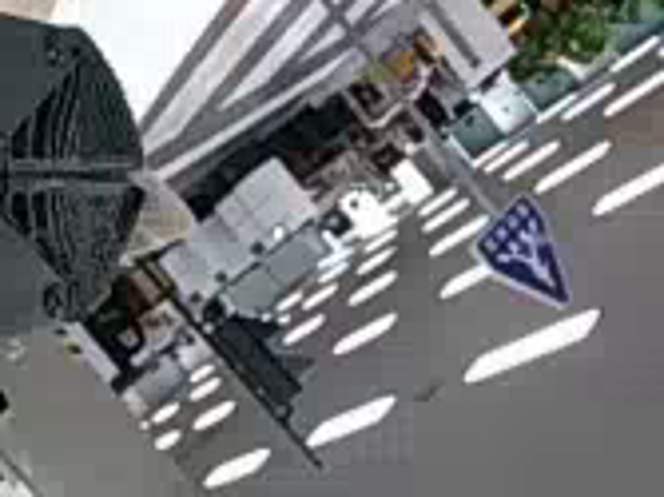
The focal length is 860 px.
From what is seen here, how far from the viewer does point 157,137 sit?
578.9 cm

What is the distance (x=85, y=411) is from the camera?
716.9 centimetres

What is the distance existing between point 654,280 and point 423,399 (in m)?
2.202

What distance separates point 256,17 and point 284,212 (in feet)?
15.570

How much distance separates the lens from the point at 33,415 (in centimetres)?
692.7

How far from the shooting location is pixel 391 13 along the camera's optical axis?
25.936 feet

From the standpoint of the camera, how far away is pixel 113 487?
6922mm

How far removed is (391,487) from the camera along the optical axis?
571.9cm

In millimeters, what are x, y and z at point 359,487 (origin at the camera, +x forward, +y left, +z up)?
(6179, -218, -1654)

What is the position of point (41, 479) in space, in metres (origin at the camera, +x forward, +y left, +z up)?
(6.719, 2.088, -1.669)

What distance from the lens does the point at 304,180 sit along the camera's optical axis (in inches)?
407.21

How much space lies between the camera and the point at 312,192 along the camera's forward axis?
10580 mm

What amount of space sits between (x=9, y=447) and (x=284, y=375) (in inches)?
88.79

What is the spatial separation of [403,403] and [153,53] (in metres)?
6.493

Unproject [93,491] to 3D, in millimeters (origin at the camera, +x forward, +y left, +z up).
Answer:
(6827, 1746, -1794)

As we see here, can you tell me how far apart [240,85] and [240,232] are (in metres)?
3.653

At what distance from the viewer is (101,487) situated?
22.556 ft
